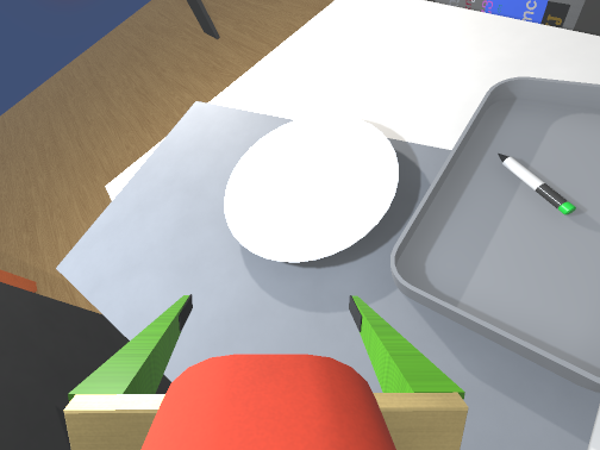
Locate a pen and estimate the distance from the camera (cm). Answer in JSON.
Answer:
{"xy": [538, 185], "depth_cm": 32.1}

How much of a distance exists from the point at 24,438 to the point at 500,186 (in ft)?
2.209

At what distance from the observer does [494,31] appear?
1.506 feet

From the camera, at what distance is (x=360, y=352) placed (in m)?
0.303

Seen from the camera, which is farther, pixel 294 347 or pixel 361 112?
pixel 361 112

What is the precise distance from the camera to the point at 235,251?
1.323 ft

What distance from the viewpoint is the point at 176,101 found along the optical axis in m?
2.422

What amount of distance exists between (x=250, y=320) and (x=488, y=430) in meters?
0.230

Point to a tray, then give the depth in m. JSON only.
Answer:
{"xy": [541, 251], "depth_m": 0.300}

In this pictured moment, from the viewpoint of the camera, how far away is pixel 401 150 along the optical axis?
0.405m

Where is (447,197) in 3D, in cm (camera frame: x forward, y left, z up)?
(35.3, -15.8, 3.0)

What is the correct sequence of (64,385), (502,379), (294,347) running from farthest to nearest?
(64,385), (294,347), (502,379)

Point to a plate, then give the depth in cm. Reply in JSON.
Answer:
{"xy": [311, 188], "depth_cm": 41.2}

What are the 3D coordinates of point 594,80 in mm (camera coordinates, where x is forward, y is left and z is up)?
(375, -328, 162)

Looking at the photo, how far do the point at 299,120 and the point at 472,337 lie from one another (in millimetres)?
338

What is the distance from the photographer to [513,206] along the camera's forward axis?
32.7 centimetres

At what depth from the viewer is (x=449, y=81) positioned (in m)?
0.438

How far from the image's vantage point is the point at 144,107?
2.533 metres

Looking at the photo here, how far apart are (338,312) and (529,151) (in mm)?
265

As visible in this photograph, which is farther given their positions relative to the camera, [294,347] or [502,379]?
[294,347]
